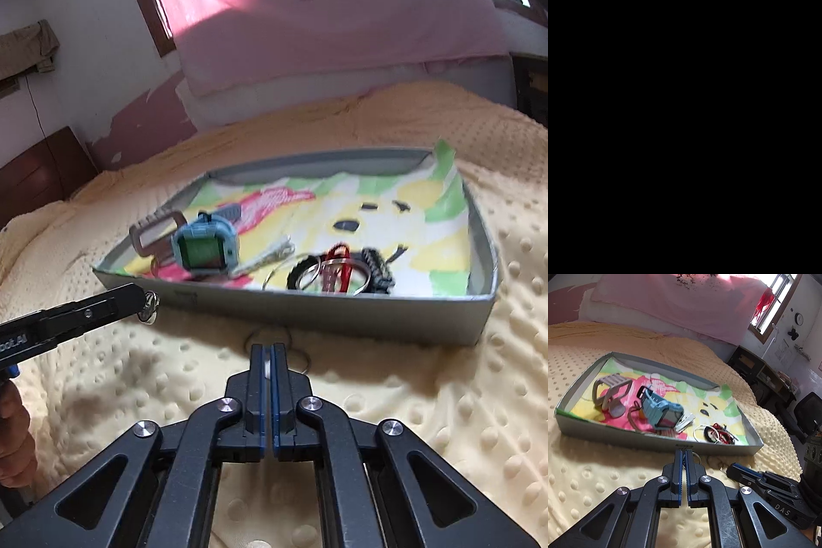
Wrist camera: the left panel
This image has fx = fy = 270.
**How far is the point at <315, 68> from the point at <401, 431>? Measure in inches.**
42.8

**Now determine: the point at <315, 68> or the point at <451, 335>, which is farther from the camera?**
point at <315, 68>

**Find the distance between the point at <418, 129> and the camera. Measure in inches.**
16.3

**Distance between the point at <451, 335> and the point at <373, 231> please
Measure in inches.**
4.6

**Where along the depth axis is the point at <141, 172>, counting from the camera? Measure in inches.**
41.6

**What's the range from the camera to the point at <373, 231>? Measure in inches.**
8.0

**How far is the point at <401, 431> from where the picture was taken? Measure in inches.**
2.4

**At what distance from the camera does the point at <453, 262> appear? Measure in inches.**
5.8

